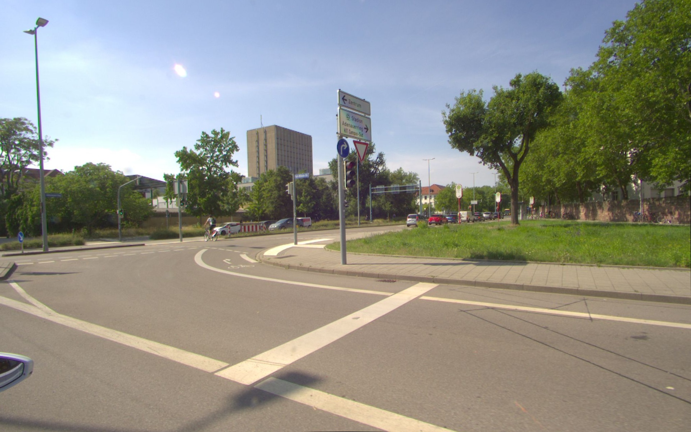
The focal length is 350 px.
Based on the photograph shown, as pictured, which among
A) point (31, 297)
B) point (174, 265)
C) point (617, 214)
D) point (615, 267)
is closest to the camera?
point (31, 297)

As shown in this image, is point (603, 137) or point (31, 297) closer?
point (31, 297)

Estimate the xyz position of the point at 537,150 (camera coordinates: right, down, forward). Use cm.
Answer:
(2775, -1002, 5123)

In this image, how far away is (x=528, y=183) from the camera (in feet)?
173

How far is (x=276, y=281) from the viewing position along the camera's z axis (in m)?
9.26

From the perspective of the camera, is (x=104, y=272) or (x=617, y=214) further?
(x=617, y=214)

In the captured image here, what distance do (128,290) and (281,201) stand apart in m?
59.5

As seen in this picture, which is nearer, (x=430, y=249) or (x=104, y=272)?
(x=104, y=272)

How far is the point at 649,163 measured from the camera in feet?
105

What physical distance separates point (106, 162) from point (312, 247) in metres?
38.5

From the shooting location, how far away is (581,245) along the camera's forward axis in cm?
1203

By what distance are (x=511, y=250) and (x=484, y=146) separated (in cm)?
1432

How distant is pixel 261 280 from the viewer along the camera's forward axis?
9.34 meters

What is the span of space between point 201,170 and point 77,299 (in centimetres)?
4891

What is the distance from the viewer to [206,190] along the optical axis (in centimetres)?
5113

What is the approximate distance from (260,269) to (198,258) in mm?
4349

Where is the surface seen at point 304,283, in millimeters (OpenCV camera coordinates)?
(-1037, 1465, 8857)

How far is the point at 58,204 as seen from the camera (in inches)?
1428

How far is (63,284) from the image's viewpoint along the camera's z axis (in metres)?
8.82

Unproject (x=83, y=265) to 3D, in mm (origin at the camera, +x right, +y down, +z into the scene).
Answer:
(-9311, 1459, 12549)

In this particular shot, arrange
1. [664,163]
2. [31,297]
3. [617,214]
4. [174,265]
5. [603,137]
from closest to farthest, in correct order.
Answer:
[31,297] → [174,265] → [664,163] → [603,137] → [617,214]

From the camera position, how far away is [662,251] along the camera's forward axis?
10557 mm

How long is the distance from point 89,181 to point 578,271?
44602 mm
